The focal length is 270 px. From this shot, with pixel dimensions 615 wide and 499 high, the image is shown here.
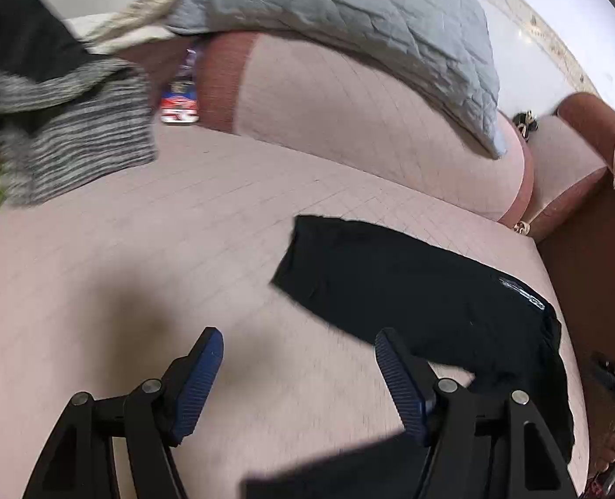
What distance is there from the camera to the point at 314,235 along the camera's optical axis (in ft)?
0.94

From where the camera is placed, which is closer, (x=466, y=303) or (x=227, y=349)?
(x=227, y=349)

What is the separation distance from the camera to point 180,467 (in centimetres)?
13.0

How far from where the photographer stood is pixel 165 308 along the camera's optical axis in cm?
20.3

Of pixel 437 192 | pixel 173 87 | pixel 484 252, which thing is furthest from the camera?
pixel 437 192

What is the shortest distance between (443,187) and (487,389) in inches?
15.04

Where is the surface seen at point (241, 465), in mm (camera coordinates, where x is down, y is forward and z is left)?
(158, 146, 47)

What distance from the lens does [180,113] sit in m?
0.37

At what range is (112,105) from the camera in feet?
0.85

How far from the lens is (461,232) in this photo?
428mm

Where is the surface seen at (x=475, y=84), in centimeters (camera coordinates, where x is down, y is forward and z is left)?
(-27.5, 31.7, -27.7)

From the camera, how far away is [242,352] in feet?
0.67

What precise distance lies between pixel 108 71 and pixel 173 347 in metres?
0.36

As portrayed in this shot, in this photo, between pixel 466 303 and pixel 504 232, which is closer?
pixel 466 303

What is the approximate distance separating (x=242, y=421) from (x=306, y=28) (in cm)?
50.2

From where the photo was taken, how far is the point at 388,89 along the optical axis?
379 mm

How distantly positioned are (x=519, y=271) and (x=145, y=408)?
604 mm

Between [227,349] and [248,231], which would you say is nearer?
[227,349]

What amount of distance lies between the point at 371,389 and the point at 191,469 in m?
0.17

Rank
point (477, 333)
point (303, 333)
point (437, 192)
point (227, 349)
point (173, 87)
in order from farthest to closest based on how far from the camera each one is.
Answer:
point (437, 192)
point (173, 87)
point (477, 333)
point (303, 333)
point (227, 349)

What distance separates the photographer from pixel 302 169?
1.275ft

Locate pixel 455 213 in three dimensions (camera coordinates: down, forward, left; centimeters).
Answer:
(-7.3, 47.0, -29.1)

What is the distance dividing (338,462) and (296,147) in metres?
0.44
